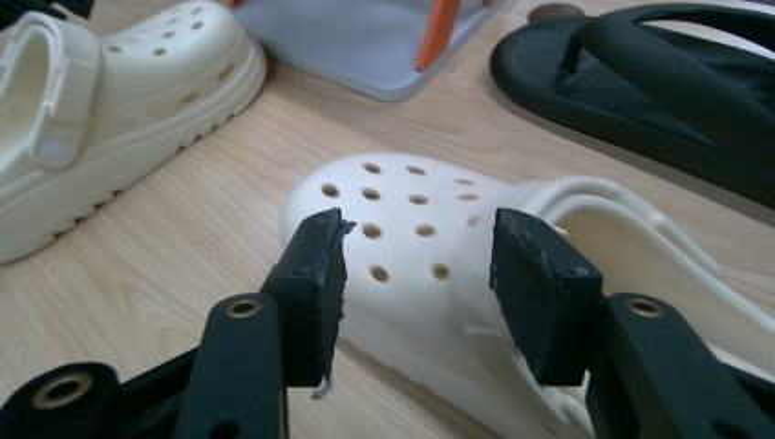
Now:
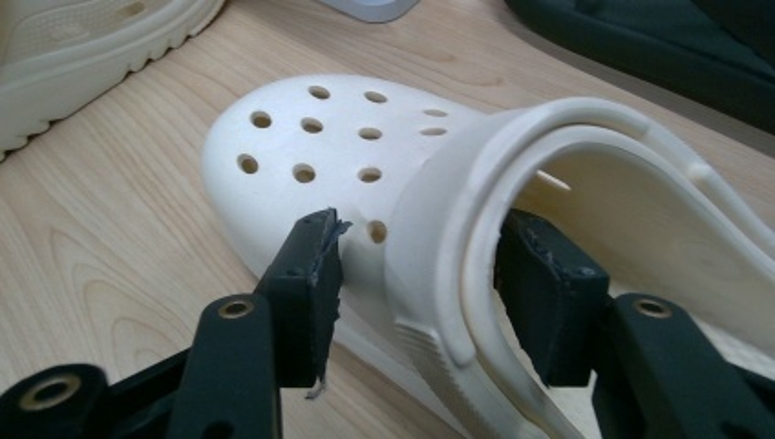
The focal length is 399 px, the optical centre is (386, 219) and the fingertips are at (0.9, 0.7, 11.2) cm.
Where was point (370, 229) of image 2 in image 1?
[432, 270]
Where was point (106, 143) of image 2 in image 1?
[166, 209]
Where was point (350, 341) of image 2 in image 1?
[404, 364]
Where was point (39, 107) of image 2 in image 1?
[107, 180]
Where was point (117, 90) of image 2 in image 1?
[172, 163]
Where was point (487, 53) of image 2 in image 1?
[486, 126]
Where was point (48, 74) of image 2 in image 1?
[119, 152]
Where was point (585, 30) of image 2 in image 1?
[564, 107]
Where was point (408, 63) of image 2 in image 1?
[422, 135]
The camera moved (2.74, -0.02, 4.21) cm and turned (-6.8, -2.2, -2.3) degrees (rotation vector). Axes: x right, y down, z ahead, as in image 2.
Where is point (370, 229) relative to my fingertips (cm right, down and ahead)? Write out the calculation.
In image 1: (432, 270)
Lens distortion: small
Without the rotation = (432, 270) rotated by (6.8, 2.2, 2.3) degrees = (446, 225)
Shift in x = 446 - 370 = 76 px
Pixels from centre = 446 - 386 = 60 px
Depth = (focal length * move right - pixels from centre * move ahead) / shift = (399 * 2.74 - 60 * 4.21) / 76 = (1093.26 - 252.6) / 76 = 840.66 / 76 = 11.1 cm
Right of the camera = (x - centre x) * depth / focal length = (370 - 386) * 11.1 / 399 = -0.4 cm
Down from the camera = (y - centre y) * depth / focal length = (229 - 219) * 11.1 / 399 = 0.3 cm
Offset = (right, down, depth) - fingertips = (-0.4, 0.3, 11.1) - (0.9, 0.7, 11.2) = (-1.3, -0.4, -0.1) cm
Would closing now pinch that exact spot? yes
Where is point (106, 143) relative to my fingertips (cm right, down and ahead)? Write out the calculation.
In image 1: (166, 209)
Lens distortion: small
Without the rotation = (166, 209) rotated by (6.8, 2.2, 2.3) degrees = (185, 153)
Shift in x = 185 - 106 = 79 px
Pixels from centre = 185 - 386 = -201 px
Depth = (focal length * move right - pixels from centre * move ahead) / shift = (399 * 2.74 - (-201) * 4.21) / 79 = (1093.26 - (-846.21)) / 79 = 1939.47 / 79 = 24.6 cm
Right of the camera = (x - centre x) * depth / focal length = (106 - 386) * 24.6 / 399 = -17.3 cm
Down from the camera = (y - centre y) * depth / focal length = (143 - 219) * 24.6 / 399 = -4.7 cm
Offset = (right, down, depth) - fingertips = (-17.3, -4.7, 24.6) - (0.9, 0.7, 11.2) = (-18.2, -5.4, 13.4) cm
Would closing now pinch that exact spot? no
